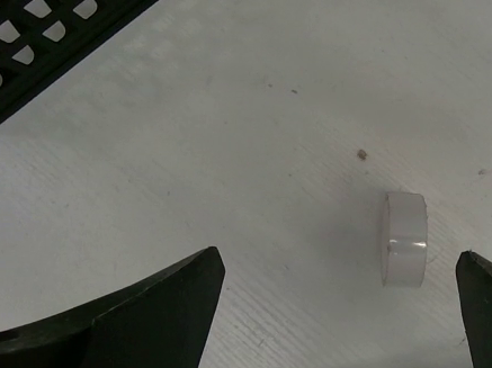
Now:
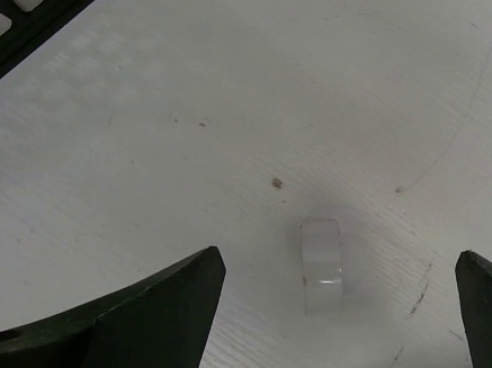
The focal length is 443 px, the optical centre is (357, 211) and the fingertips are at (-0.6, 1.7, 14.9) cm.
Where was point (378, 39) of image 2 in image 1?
[475, 18]
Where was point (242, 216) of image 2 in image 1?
[325, 184]
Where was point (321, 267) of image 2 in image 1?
[405, 238]
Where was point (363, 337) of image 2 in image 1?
[432, 315]
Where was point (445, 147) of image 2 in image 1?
out of view
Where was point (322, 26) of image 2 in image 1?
[419, 1]
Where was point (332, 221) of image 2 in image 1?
[417, 195]
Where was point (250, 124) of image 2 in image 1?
[340, 94]
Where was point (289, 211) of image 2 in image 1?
[372, 182]
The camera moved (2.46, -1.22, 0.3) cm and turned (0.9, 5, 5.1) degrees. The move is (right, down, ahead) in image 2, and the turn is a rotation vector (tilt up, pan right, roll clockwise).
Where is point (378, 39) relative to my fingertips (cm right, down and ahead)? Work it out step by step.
Match in image 1: (475, 18)
Lens distortion: small
Without the rotation = (475, 18) rotated by (-0.9, -5, -5.1) degrees = (417, 22)
Shift in x = 417 - 378 = 39 px
Pixels from centre = 417 - 357 = 60 px
Depth = (focal length × move right - pixels from centre × move ahead) / shift = (443 × 2.46 - 60 × 0.3) / 39 = (1089.78 - 18) / 39 = 1071.78 / 39 = 27.5 cm
Right of the camera = (x - centre x) × depth / focal length = (378 - 357) × 27.5 / 443 = 1.3 cm
Down from the camera = (y - centre y) × depth / focal length = (39 - 211) × 27.5 / 443 = -10.7 cm
From the fingertips = (right, down, depth) - fingertips = (1.3, -10.7, 27.5) - (-0.6, 1.7, 14.9) = (1.9, -12.4, 12.6) cm
Between the fingers? no
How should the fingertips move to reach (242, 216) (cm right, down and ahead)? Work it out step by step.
Match in image 1: (325, 184)
Lens distortion: small
Without the rotation = (325, 184) rotated by (-0.9, -5, -5.1) degrees = (284, 195)
Shift in x = 284 - 242 = 42 px
Pixels from centre = 284 - 357 = -73 px
Depth = (focal length × move right - pixels from centre × move ahead) / shift = (443 × 2.46 - (-73) × 0.3) / 42 = (1089.78 - (-21.9)) / 42 = 1111.68 / 42 = 26.5 cm
Right of the camera = (x - centre x) × depth / focal length = (242 - 357) × 26.5 / 443 = -6.9 cm
Down from the camera = (y - centre y) × depth / focal length = (216 - 211) × 26.5 / 443 = 0.3 cm
From the fingertips = (right, down, depth) - fingertips = (-6.9, 0.3, 26.5) - (-0.6, 1.7, 14.9) = (-6.3, -1.4, 11.6) cm
Between the fingers? no
